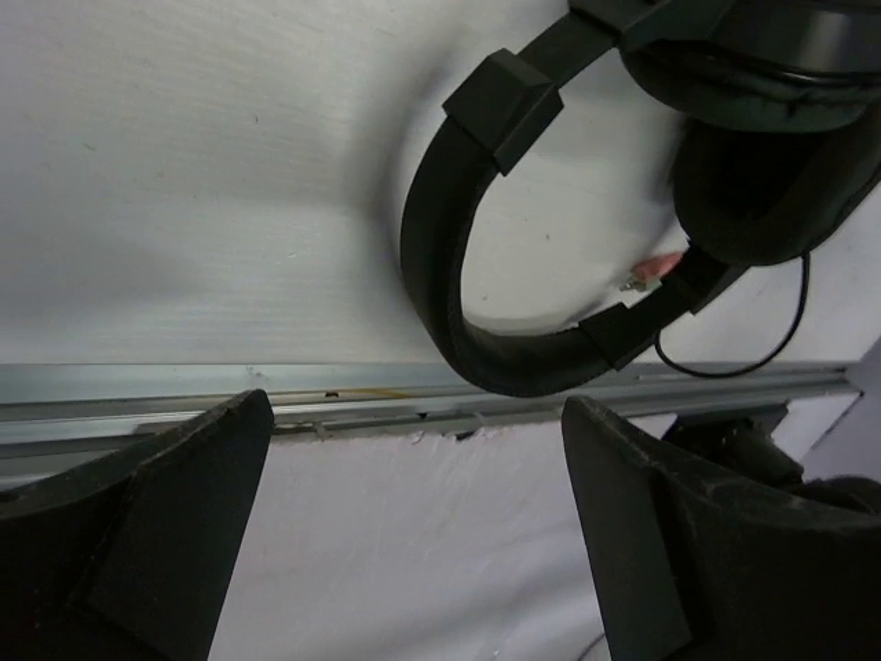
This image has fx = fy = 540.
Q1. In order to align with the headphones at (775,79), should the arm translate left or right? Answer in a sentence.
A1. The side of the gripper that the headphones is on is the right.

Q2. Is the gripper pointing at the earcup at (710,88) tightly enough, meaning within 0.05 m? Return a boolean.
A2. false

Q3. Forward distance along the approach axis, fingertips to the headphones? (Unit: meters) Answer in a sentence.
A3. The approach depth from the fingertips to the headphones is about 0.069 m.

Q4. what's the forward distance to the earcup at (710,88) from the fingertips along the approach axis
(Unit: meters) Answer in a sentence.
A4. The axial distance from the jaws to the earcup at (710,88) is 0.072 m.

